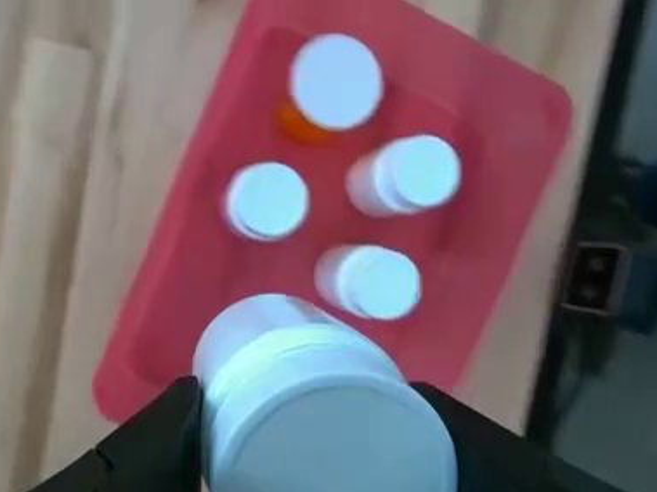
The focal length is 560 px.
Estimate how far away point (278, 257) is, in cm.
35.4
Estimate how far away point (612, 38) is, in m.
0.372
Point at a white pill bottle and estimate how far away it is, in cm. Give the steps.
Location: (328, 484)
Edges: (205, 460), (450, 437)
Size in the image = √((450 - 205)² + (460 - 437)²) = 246 px
Physical size ≈ 3.6 cm
Depth = focal length × physical size / size in the image = 560 × 3.6 / 246 = 8.2 cm
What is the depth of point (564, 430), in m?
0.387
